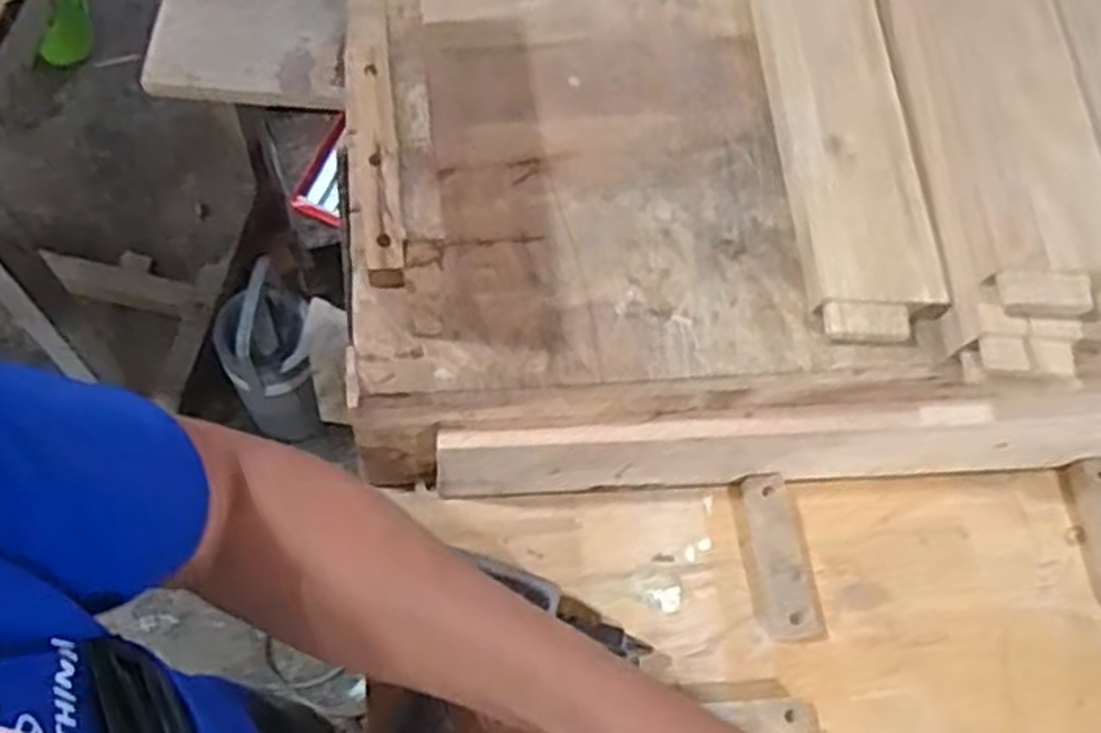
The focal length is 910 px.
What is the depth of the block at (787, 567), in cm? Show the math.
Edges: (756, 475), (795, 640)
Real size ≈ 11.6 cm
Size in pixels = √((795 - 756)² + (640 - 475)²) = 170 px
Distance from the camera = focal length · real size / size in pixels = 910 · 11.6 / 170 = 62.1 cm
